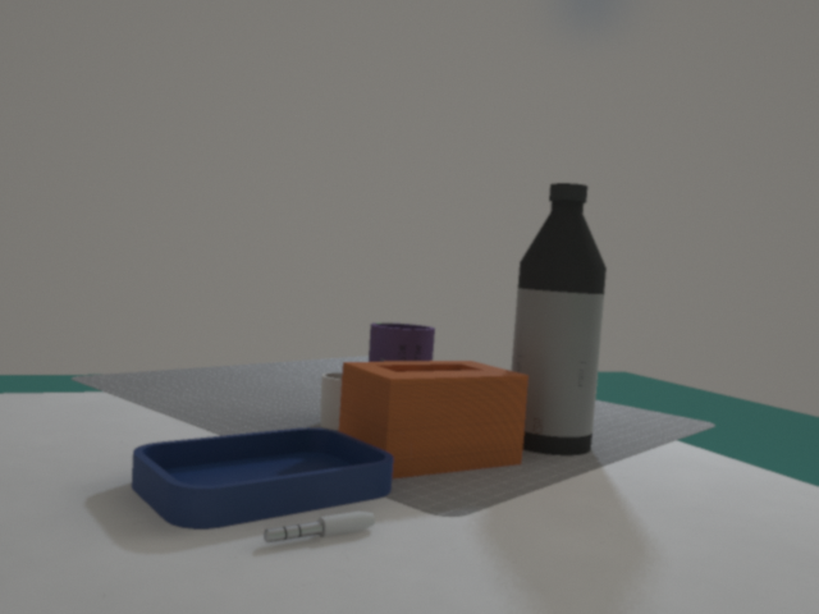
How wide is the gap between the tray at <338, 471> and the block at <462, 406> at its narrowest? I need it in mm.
4
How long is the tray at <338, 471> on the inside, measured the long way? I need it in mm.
130
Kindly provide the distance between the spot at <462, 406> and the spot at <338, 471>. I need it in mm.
117
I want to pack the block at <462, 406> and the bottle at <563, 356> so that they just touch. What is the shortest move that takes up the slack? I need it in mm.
28
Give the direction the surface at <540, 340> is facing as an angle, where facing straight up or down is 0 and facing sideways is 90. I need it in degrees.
90
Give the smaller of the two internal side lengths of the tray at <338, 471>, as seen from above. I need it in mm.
87
